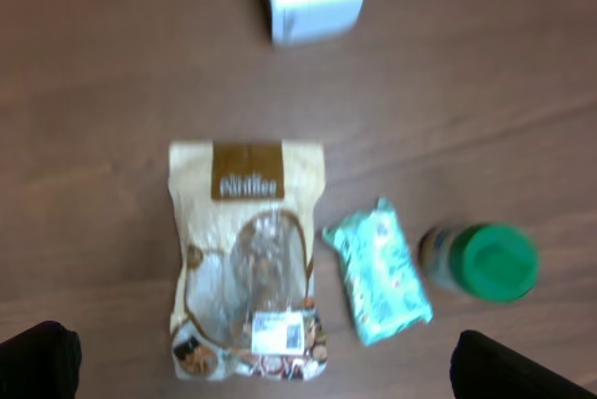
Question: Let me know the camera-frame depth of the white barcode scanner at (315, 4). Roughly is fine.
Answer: Somewhere near 36 centimeters.

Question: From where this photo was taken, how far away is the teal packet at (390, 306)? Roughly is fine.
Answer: I'd estimate 38 centimeters.

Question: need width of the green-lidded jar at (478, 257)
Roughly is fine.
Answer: It's about 6 centimeters across.

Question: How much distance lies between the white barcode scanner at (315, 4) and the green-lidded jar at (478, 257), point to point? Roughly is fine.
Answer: About 26 centimeters, straight-line.

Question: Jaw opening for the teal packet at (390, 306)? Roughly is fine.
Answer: It's about 7 centimeters across.

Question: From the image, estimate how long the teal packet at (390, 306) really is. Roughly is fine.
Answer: It's 12 centimeters long.

